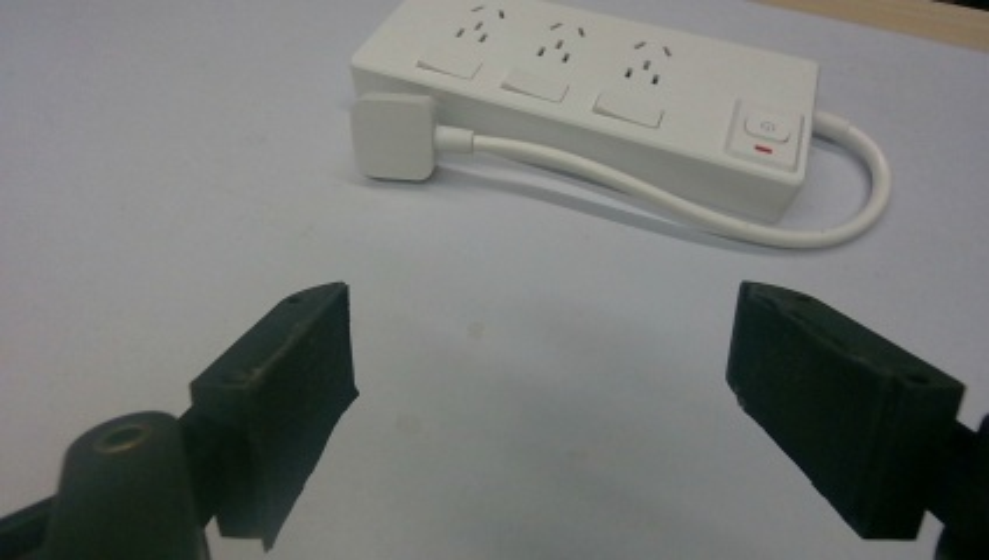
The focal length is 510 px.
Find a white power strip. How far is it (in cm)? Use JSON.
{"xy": [675, 106], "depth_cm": 22.5}
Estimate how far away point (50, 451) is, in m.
0.17
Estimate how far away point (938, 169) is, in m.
0.24
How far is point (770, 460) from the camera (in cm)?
16.7
